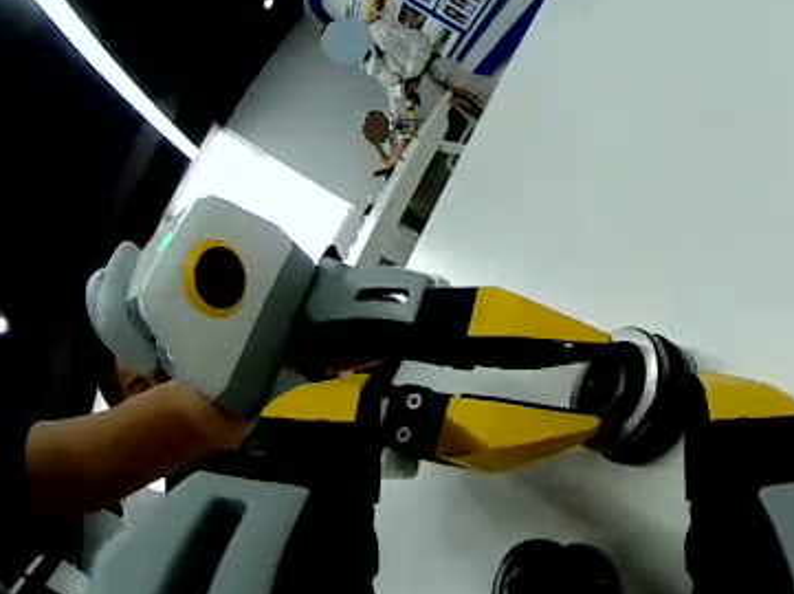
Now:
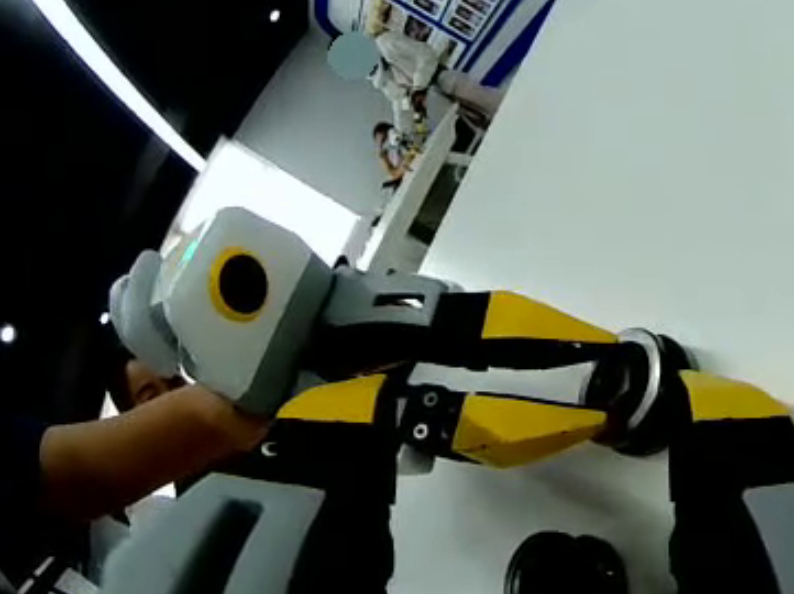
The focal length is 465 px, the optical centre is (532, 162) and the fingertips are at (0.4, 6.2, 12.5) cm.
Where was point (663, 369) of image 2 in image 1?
[660, 371]
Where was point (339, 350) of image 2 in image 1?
[321, 347]
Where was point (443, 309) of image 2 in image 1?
[427, 304]
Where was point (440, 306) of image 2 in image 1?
[425, 302]
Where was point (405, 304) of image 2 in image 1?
[390, 299]
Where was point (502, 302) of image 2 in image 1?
[490, 298]
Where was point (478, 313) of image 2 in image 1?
[464, 310]
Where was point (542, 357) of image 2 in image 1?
[532, 357]
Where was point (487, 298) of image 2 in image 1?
[473, 293]
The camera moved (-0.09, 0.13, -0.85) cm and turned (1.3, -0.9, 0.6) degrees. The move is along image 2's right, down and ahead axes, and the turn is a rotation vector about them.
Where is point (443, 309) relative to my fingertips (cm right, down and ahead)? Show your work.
Same point in image 1: (427, 304)
Lens distortion: small
Without the rotation = (427, 304) rotated by (-1.3, 0.9, -0.6) degrees = (435, 316)
Parallax in x = 435 - 443 = -8 px, too small to triangulate
Estimated depth ~ 16.6 cm
Right of the camera ~ -3.3 cm
Down from the camera ~ 5.5 cm
Offset = (right, down, depth) - fingertips = (-3.3, 5.5, 16.6) - (0.4, 6.2, 12.5) = (-3.7, -0.7, 4.1) cm
Is that point where the fingertips would close? no
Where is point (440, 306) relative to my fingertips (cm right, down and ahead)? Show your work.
Same point in image 1: (425, 302)
Lens distortion: small
Without the rotation = (425, 302) rotated by (-1.3, 0.9, -0.6) degrees = (433, 314)
Parallax in y = 314 - 306 = 8 px, too small to triangulate
Estimated depth ~ 16.7 cm
Right of the camera ~ -3.4 cm
Down from the camera ~ 5.4 cm
Offset = (right, down, depth) - fingertips = (-3.4, 5.4, 16.7) - (0.4, 6.2, 12.5) = (-3.8, -0.8, 4.2) cm
Is that point where the fingertips would close? no
